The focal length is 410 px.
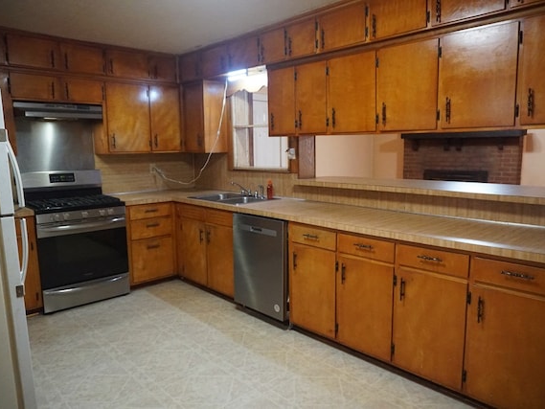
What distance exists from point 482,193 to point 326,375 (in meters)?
1.52

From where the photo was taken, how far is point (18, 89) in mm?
3710

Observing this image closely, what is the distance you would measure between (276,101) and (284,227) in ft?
4.02

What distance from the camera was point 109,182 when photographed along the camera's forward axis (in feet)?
15.1

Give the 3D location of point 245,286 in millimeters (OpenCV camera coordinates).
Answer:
(-233, 719, 3545)

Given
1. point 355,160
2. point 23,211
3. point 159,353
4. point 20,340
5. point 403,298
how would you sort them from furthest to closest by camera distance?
point 355,160
point 23,211
point 159,353
point 403,298
point 20,340

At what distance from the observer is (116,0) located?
9.50ft

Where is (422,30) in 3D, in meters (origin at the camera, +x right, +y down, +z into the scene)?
(0.96, -1.12, 2.59)

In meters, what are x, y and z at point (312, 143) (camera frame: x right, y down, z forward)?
(0.38, -0.58, 3.86)

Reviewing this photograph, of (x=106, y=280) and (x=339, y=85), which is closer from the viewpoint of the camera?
(x=339, y=85)

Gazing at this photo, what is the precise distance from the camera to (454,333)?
2.24 meters

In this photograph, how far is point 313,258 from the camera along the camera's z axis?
2.99 m

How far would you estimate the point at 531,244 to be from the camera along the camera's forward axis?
6.69 feet

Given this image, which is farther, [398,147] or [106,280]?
[398,147]

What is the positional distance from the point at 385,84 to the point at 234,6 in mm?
1272

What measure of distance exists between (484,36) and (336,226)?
4.74 ft

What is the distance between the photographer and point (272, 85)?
3.67m

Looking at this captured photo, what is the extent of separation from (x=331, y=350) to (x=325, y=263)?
0.63 m

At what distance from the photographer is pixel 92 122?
4382 millimetres

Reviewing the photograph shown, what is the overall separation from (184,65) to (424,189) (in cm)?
312

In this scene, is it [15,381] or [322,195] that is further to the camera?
[322,195]

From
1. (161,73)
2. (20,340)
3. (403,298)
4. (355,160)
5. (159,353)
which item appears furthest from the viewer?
(355,160)

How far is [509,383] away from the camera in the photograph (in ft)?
6.76
